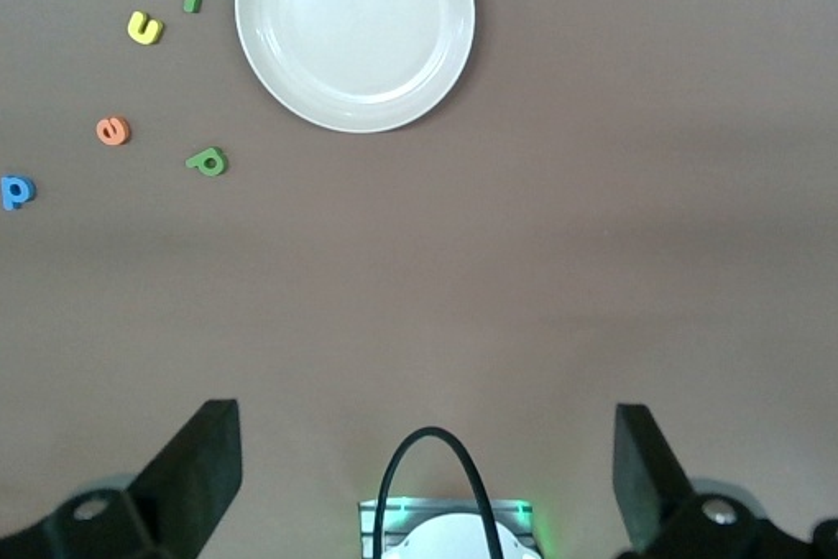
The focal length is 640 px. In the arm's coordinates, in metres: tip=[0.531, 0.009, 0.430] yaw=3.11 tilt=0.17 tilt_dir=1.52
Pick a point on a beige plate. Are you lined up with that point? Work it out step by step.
Beige plate: at (357, 9)
Spot straight below the gripper: (459, 116)
Offset right in the picture ≈ -0.086 m
Offset up in the picture ≈ 0.096 m
Picture right, in the arm's axes = (cos(yaw), sin(yaw)) = (cos(3.11), sin(3.11)) = (-1.000, 0.032)
Picture up, in the arm's axes = (-sin(yaw), cos(yaw)) = (-0.032, -1.000)
Move = offset right × picture right + offset up × picture up = -0.086 × (-1.000, 0.032) + 0.096 × (-0.032, -1.000) = (0.083, -0.099) m
Goal = tip + move = (0.531, 0.009) + (0.083, -0.099) = (0.614, -0.090) m
Distance to move = √(0.083² + (-0.099)²) = 0.129 m
Lined up (within 0.02 m)? 0.129 ≥ 0.02, so no
